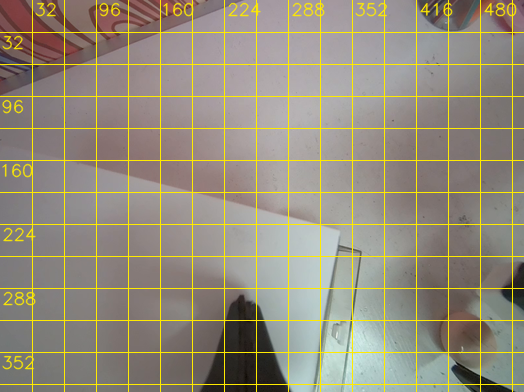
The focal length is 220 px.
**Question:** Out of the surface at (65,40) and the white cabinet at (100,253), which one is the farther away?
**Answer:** surface at (65,40)

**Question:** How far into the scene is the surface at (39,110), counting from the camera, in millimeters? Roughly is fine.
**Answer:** 225

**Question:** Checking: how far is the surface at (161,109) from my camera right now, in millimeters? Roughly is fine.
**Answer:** 240

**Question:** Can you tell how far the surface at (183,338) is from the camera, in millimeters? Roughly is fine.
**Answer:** 92

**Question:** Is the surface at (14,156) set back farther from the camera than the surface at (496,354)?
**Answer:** Nope.

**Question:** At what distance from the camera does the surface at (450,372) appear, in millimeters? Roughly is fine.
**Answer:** 241

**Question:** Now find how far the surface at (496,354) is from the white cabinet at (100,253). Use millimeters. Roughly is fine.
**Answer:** 342

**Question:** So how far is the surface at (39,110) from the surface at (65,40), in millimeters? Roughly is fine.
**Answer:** 87

